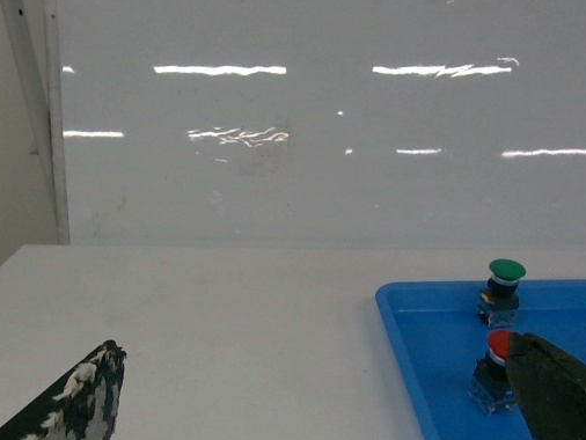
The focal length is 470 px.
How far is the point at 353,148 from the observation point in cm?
72.8

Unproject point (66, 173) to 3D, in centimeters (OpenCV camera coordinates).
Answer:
(-35.9, -7.4, 73.4)

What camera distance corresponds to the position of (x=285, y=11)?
2.296ft

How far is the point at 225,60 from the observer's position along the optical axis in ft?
2.332

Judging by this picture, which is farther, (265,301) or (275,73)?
(275,73)

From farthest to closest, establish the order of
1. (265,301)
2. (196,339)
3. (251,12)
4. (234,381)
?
(251,12), (265,301), (196,339), (234,381)

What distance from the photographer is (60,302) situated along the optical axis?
58.9 cm

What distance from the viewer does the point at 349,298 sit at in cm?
60.2

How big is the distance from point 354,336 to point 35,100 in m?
0.581

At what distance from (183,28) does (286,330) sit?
471 millimetres

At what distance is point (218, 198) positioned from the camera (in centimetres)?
74.0

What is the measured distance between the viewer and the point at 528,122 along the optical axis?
2.377 ft

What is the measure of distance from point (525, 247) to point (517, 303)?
0.249 m

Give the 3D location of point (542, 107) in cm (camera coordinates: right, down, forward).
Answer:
(37.4, -16.9, 72.2)

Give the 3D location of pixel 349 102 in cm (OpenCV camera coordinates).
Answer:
(8.4, -17.7, 71.9)

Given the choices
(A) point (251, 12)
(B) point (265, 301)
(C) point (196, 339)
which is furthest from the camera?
(A) point (251, 12)

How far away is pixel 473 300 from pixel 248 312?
0.907 feet

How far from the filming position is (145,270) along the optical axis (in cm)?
66.0

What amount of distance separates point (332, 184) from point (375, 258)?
5.28 inches

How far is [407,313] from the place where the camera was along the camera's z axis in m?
0.568

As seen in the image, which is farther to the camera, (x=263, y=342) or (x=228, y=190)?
(x=228, y=190)

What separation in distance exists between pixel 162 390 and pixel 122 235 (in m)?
0.356

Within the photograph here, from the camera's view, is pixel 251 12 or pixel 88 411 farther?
pixel 251 12
